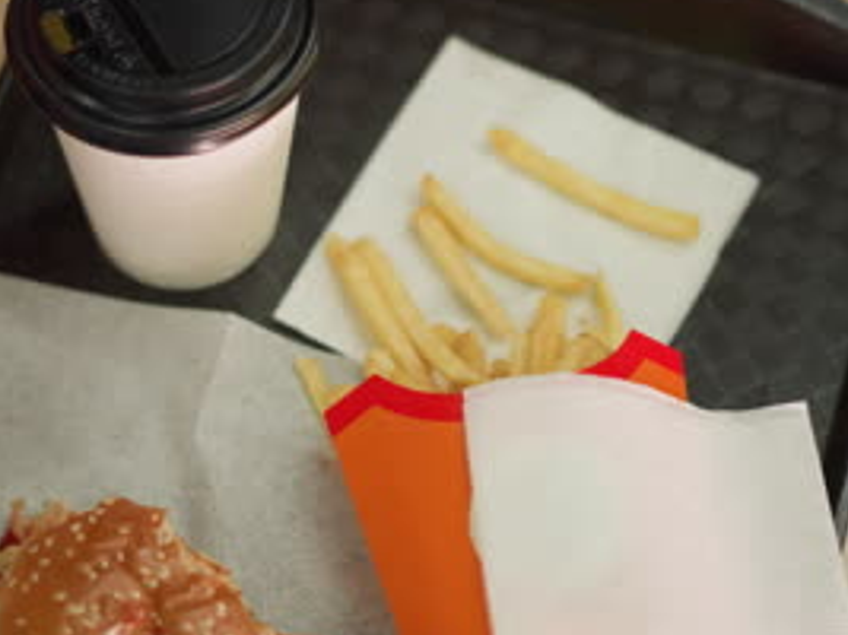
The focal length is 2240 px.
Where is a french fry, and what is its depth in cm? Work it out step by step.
Location: (592, 188)
Opposite edges: (490, 141), (693, 239)
Size in pixels = √((693 - 490)² + (239 - 141)²) = 225 px
Real size ≈ 7.5 cm
Depth = focal length · real size / size in pixels = 2240 · 7.5 / 225 = 74.7 cm
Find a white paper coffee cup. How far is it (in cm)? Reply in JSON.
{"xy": [169, 71], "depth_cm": 64.7}
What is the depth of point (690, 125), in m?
0.779
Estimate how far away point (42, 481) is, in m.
0.706
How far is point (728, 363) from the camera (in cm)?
73.9
